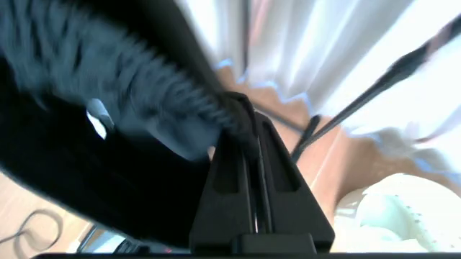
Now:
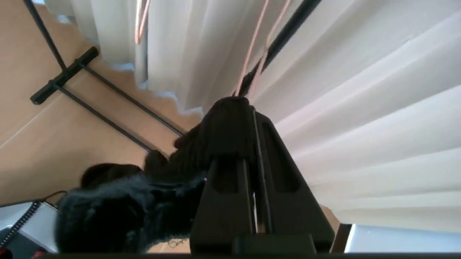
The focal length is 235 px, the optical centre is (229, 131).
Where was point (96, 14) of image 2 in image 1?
[195, 19]
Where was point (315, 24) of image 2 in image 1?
out of view
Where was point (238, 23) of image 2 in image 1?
out of view
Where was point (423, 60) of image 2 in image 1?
out of view
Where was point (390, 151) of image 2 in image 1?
out of view
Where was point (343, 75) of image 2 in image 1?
out of view
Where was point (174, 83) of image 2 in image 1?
[274, 72]
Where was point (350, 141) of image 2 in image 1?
out of view
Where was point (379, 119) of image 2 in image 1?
out of view
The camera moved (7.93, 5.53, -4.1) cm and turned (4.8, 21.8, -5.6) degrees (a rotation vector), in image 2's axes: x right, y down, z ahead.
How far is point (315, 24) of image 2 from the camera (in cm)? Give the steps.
Same point in image 1: out of view, so can't triangulate
Depth ~ 60.8 cm
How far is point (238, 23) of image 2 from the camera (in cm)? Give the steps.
Same point in image 1: out of view, so can't triangulate
Depth ~ 74.2 cm
